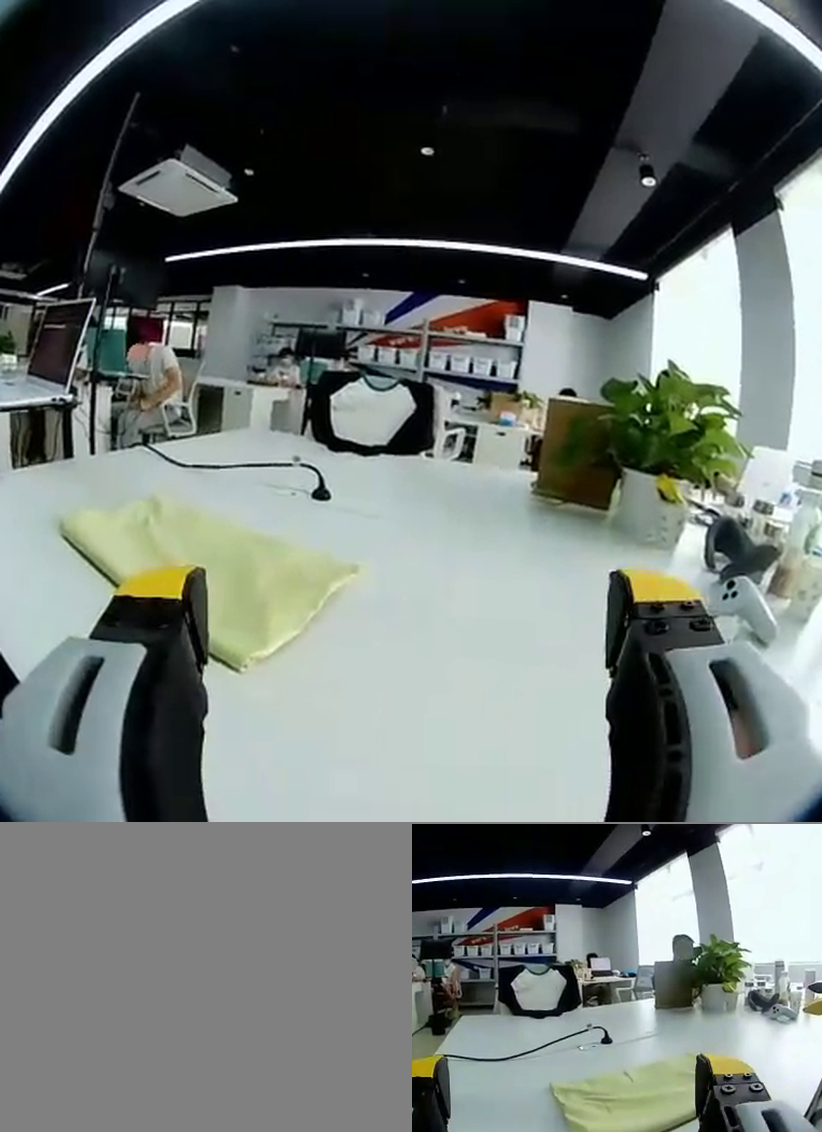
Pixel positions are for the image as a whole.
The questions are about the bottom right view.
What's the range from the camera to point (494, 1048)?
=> Around 59.7 cm.
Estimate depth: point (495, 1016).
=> The camera is 101.9 cm from point (495, 1016).
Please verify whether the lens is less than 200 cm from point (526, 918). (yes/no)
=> No
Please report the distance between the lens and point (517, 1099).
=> That's 35.6 cm.
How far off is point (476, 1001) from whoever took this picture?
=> The camera is 441.1 cm from point (476, 1001).
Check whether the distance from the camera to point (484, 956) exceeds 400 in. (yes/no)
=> No
